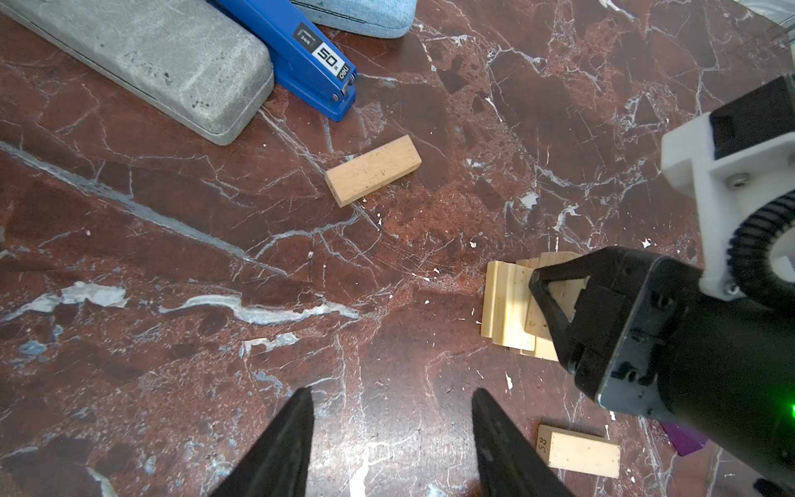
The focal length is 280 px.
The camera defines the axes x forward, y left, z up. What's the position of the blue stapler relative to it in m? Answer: (0.194, 0.058, 0.116)
